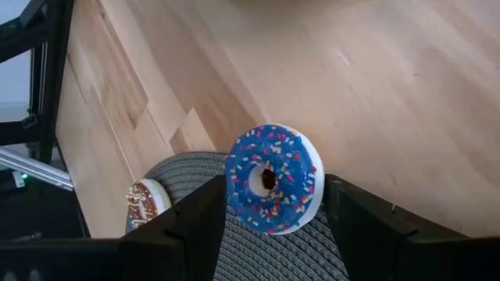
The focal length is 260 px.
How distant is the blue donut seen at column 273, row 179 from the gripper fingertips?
approximately 0.005 m

